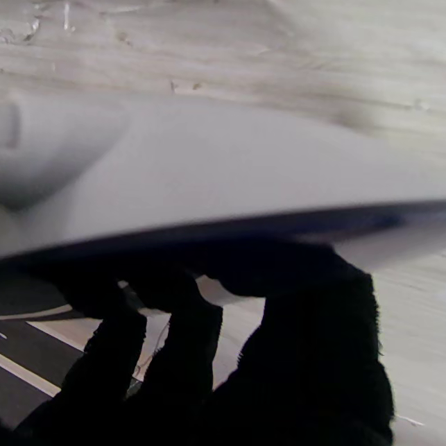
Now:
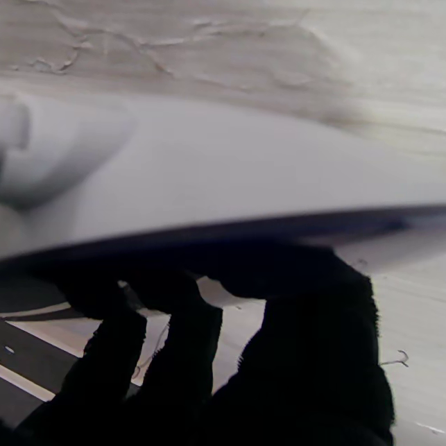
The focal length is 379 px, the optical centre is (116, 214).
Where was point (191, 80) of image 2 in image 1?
[151, 51]
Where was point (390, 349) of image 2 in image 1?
hidden
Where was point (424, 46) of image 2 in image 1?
[376, 12]
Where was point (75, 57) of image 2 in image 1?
[37, 26]
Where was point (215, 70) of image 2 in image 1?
[173, 40]
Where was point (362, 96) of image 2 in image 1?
[319, 67]
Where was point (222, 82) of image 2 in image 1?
[181, 53]
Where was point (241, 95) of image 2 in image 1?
[201, 66]
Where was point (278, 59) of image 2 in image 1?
[234, 28]
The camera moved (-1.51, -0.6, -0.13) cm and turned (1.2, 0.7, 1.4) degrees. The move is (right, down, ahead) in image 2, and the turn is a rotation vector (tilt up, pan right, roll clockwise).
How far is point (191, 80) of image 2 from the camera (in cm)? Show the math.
Same point in image 1: (151, 51)
Lens distortion: small
With the camera's turn undone = (151, 51) rotated by (-1.2, -0.7, -1.4) degrees = (142, 60)
Shift in x = 142 − 191 = -49 px
Pixels from centre = 142 − 116 = 26 px
Depth = (focal length × move right − pixels from centre × move ahead) / shift = (379 × (-1.51) − 26 × (-0.13)) / (-49) = (-572.29 − (-3.38)) / (-49) = -568.91 / (-49) = 11.6 cm
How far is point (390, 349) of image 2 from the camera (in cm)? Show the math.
Same point in image 1: hidden, so can't triangulate
Depth ≈ 19.4 cm
